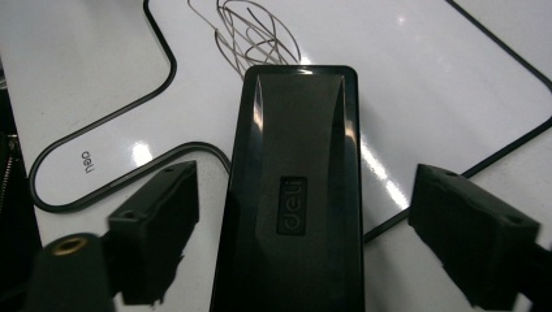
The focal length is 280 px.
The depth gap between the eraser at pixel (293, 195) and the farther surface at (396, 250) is 3.5 centimetres.
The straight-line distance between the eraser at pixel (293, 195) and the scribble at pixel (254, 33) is 12.2 centimetres.
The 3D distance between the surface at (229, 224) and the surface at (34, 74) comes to 18.3 centimetres.
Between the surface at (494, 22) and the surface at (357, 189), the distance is 15.4 centimetres.
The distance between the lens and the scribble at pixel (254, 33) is 17.0 centimetres.
